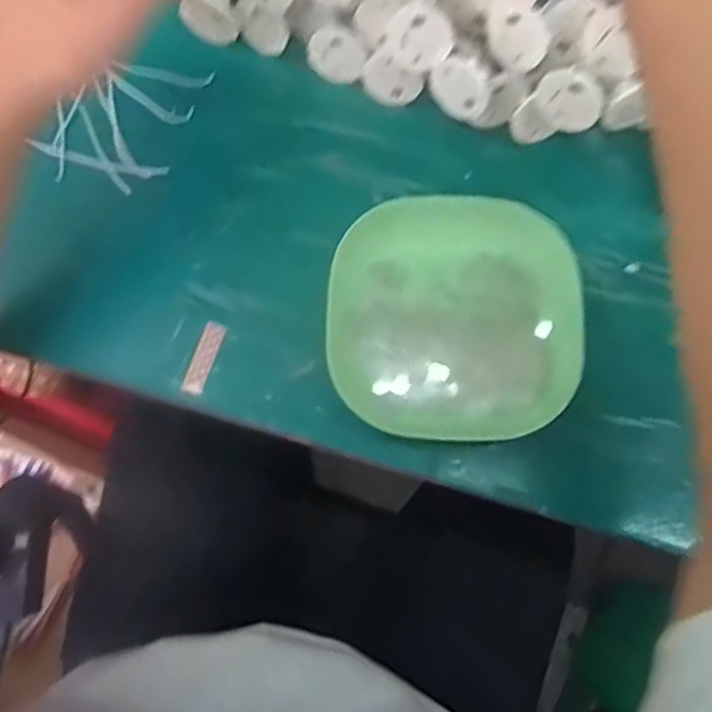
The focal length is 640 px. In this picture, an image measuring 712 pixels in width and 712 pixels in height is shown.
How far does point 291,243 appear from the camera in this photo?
15.99 inches

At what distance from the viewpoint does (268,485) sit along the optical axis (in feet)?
2.216

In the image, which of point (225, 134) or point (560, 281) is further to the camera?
point (225, 134)

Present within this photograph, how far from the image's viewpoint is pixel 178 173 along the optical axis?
0.420 metres

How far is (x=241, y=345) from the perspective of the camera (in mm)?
391

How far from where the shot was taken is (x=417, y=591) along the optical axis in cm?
64.4

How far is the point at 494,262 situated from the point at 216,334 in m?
0.175

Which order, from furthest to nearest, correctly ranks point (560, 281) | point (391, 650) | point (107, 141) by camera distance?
point (391, 650) → point (107, 141) → point (560, 281)

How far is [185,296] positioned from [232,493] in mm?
324

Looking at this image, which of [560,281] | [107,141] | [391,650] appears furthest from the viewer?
[391,650]

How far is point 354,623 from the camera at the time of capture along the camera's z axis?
65.6cm

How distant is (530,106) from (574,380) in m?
0.170

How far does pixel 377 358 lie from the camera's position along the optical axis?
37.5 cm

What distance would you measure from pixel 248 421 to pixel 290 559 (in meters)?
0.345

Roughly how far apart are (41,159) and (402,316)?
10.14 inches

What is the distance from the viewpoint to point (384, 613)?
649 millimetres

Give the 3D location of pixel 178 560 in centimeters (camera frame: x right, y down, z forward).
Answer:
(-18.0, 20.6, 64.5)

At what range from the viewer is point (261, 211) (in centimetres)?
41.2

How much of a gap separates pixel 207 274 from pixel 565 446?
0.244 meters

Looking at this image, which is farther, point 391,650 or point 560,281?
point 391,650

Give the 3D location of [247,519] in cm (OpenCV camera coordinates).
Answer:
(-11.4, 17.1, 66.8)

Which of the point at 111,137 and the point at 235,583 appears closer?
the point at 111,137

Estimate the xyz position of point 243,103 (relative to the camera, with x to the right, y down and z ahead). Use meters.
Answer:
(-0.077, -0.171, 0.433)
